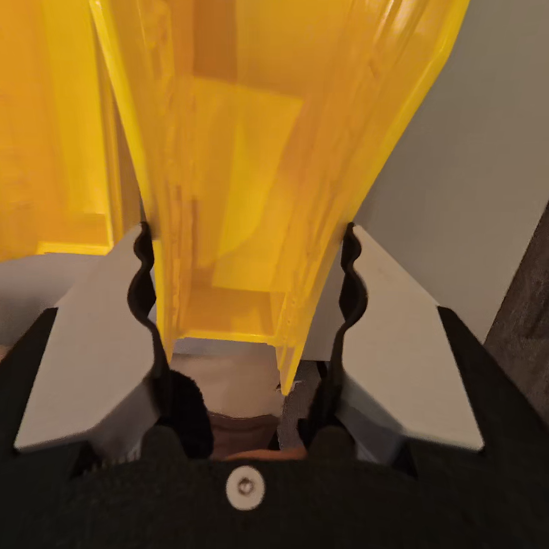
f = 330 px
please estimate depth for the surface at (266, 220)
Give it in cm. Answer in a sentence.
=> Seen from the camera, the surface at (266, 220) lies at a depth of 26 cm.
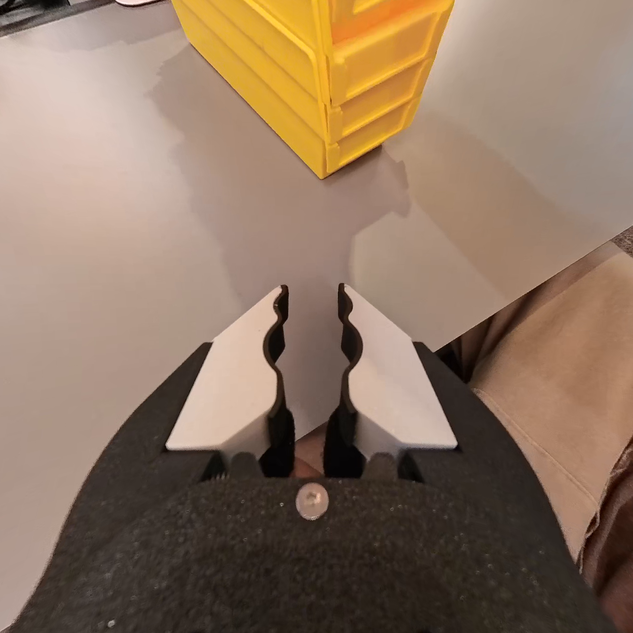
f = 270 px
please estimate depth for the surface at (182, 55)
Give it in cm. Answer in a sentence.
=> Seen from the camera, the surface at (182, 55) lies at a depth of 31 cm.
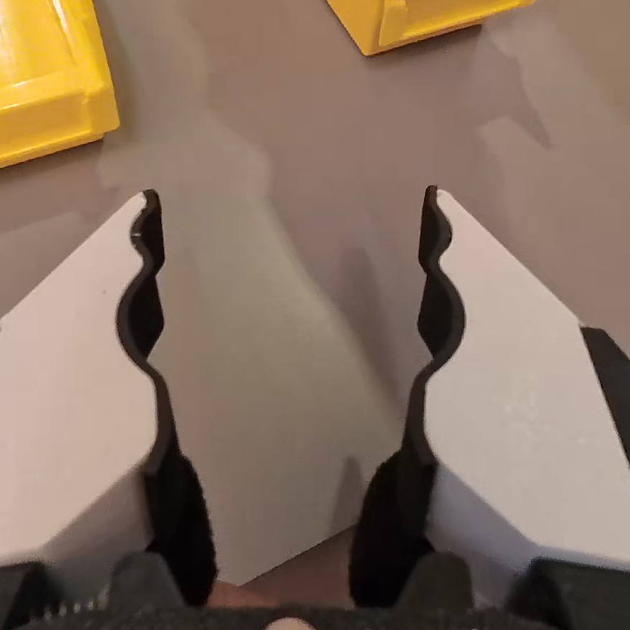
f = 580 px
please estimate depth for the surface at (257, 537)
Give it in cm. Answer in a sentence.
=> Seen from the camera, the surface at (257, 537) lies at a depth of 21 cm.
